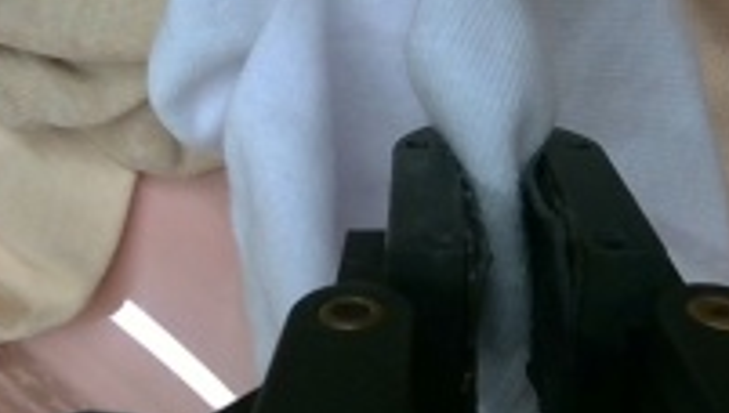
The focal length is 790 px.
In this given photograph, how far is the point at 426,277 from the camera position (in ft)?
0.260

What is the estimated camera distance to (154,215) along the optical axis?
0.620 ft

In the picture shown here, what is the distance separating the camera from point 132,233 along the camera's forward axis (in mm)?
190

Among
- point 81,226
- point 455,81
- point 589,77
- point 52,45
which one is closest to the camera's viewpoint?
point 455,81

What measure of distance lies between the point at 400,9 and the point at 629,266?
0.229 feet

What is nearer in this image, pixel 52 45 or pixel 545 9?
pixel 545 9

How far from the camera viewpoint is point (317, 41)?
128 mm

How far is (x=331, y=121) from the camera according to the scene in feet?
0.401

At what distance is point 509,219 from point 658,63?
0.052 meters

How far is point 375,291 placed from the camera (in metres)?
0.076

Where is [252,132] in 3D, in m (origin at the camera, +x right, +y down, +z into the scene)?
(-0.016, -0.011, 0.115)

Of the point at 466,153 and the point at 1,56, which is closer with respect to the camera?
the point at 466,153

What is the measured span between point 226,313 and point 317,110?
0.083 meters

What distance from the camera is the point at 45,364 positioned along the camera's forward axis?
0.634 feet

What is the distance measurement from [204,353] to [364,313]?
0.120 meters

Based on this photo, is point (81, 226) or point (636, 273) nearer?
point (636, 273)

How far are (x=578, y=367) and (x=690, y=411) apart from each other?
0.017 meters

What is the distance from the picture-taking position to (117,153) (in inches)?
7.18

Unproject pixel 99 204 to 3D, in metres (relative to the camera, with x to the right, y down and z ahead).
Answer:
(-0.060, -0.001, 0.187)

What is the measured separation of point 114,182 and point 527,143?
0.380 feet

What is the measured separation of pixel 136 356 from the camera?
0.190m

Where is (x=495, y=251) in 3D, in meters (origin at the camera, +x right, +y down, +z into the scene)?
(0.016, 0.005, 0.097)

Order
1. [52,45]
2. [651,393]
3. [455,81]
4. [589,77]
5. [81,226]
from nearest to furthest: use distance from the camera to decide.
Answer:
[651,393] < [455,81] < [589,77] < [52,45] < [81,226]
